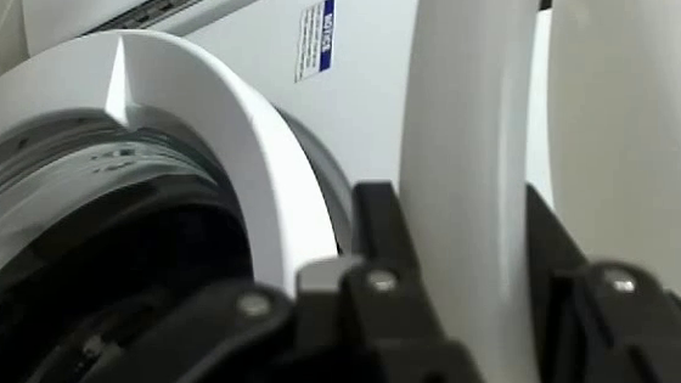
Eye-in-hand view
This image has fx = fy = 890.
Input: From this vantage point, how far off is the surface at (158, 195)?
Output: 61.5 cm.
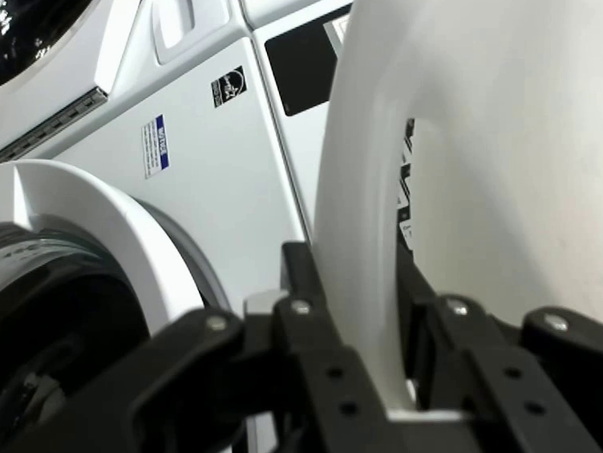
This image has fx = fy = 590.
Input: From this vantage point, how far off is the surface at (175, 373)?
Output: 10.2 cm.
